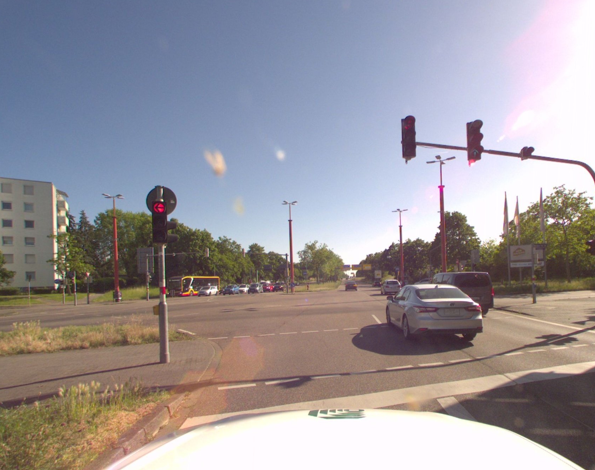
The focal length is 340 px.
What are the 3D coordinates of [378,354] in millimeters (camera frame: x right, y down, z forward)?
(1709, 2458, 6740)

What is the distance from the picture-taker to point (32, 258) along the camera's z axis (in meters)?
60.4

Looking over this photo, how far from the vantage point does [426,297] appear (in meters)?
7.86

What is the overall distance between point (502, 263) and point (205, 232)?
194 ft

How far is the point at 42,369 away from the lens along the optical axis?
6871 millimetres

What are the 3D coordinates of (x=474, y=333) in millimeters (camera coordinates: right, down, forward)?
(4044, 2206, 7209)

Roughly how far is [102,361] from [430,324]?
7092 millimetres

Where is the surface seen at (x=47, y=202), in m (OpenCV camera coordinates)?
(-40.89, -4.77, 62.53)

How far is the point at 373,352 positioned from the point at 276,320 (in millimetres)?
7155

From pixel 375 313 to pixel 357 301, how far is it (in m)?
9.46

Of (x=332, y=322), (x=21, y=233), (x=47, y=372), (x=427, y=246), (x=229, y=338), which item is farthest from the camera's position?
(x=427, y=246)

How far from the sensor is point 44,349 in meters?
9.03

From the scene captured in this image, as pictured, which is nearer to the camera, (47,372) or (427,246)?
(47,372)

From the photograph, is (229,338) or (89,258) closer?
(229,338)

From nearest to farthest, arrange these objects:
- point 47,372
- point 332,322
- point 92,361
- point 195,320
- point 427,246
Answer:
point 47,372 < point 92,361 < point 332,322 < point 195,320 < point 427,246

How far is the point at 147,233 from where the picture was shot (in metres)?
82.2

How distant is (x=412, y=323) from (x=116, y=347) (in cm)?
763

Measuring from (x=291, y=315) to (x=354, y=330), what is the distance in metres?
5.34

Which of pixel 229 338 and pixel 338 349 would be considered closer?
pixel 338 349

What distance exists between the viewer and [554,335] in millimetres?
8321

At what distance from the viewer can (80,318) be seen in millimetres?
18937

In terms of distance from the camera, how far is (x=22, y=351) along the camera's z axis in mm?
8967

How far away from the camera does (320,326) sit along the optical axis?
453 inches
